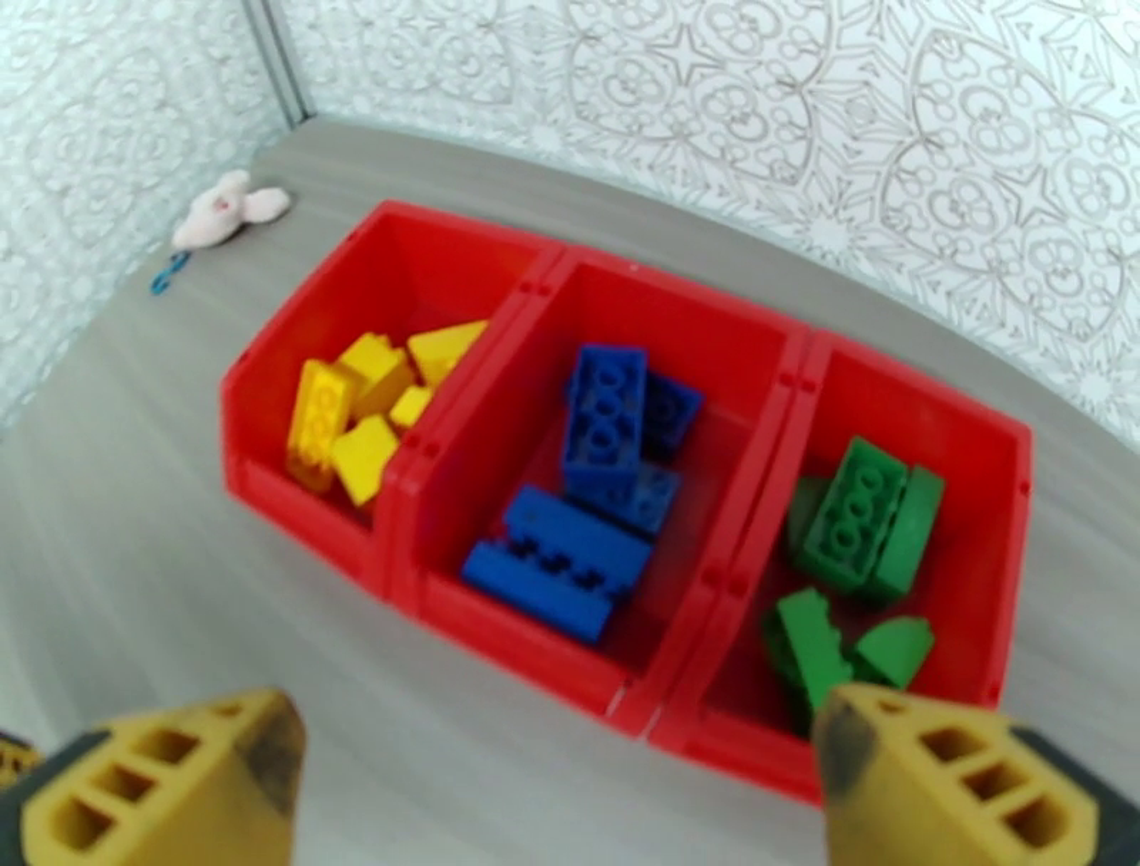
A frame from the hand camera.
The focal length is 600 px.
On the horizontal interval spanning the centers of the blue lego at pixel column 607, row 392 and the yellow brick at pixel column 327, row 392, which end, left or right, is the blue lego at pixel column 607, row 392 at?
right
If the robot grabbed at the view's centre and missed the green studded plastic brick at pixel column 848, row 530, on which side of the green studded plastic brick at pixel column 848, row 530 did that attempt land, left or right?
left
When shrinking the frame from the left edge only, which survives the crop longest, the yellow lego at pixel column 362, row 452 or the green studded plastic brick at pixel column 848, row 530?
the green studded plastic brick
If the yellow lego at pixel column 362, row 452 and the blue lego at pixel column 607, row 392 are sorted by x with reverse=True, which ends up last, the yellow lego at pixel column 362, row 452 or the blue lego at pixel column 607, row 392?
the yellow lego
